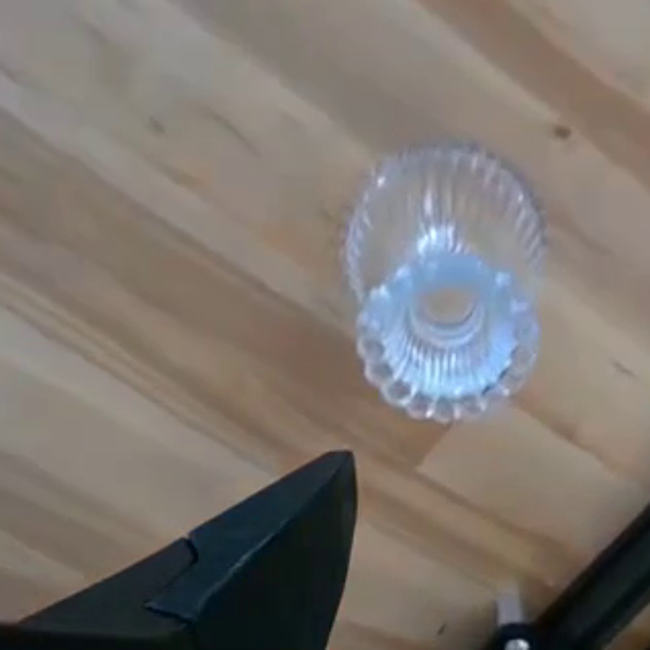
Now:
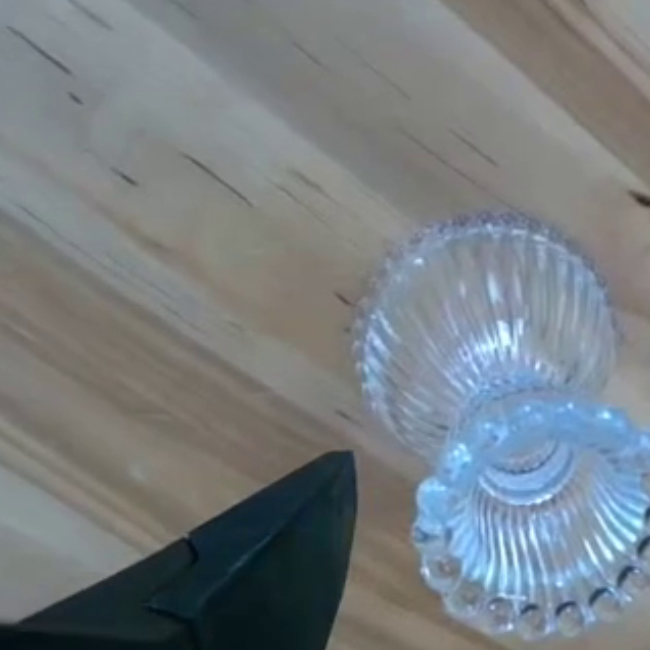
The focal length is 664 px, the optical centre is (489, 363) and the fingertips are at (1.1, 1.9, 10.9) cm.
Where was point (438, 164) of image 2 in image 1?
[398, 106]
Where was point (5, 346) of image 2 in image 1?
[74, 259]
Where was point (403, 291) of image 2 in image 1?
[371, 205]
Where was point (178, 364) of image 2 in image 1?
[203, 271]
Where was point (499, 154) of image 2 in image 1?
[445, 97]
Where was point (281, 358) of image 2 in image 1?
[280, 265]
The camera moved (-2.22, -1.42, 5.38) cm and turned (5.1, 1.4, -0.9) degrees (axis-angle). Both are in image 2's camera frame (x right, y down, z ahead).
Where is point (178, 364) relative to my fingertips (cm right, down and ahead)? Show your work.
Match in image 1: (203, 271)
Lens distortion: small
Without the rotation = (203, 271) rotated by (-5.1, -1.4, 0.9) degrees = (187, 325)
Parallax in y = 325 - 364 = -39 px
Pixels from centre = 325 - 363 = -38 px
Depth = (focal length · move down - pixels from centre · move ahead) / parallax = (664 · (-1.42) - (-38) · 5.38) / (-39) = (-942.88 - (-204.44)) / (-39) = -738.44 / (-39) = 18.9 cm
Right of the camera = (x - centre x) · depth / focal length = (178 - 489) · 18.9 / 664 = -8.9 cm
Down from the camera = (y - centre y) · depth / focal length = (364 - 363) · 18.9 / 664 = 0.0 cm
From the fingertips = (right, down, depth) - fingertips = (-8.9, 0.0, 18.9) - (1.1, 1.9, 10.9) = (-10.0, -1.9, 8.0) cm
Between the fingers? no
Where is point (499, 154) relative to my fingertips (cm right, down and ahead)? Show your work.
Match in image 1: (445, 97)
Lens distortion: small
Without the rotation = (445, 97) rotated by (-5.1, -1.4, 0.9) degrees = (434, 162)
Parallax in x = 434 - 499 = -65 px
Pixels from centre = 434 - 489 = -55 px
Depth = (focal length · move right - pixels from centre · move ahead) / parallax = (664 · (-2.22) - (-55) · 5.38) / (-65) = (-1474.08 - (-295.9)) / (-65) = -1178.18 / (-65) = 18.1 cm
Right of the camera = (x - centre x) · depth / focal length = (499 - 489) · 18.1 / 664 = 0.3 cm
Down from the camera = (y - centre y) · depth / focal length = (154 - 363) · 18.1 / 664 = -5.7 cm
From the fingertips = (right, down, depth) - fingertips = (0.3, -5.7, 18.1) - (1.1, 1.9, 10.9) = (-0.8, -7.6, 7.2) cm
Between the fingers? no
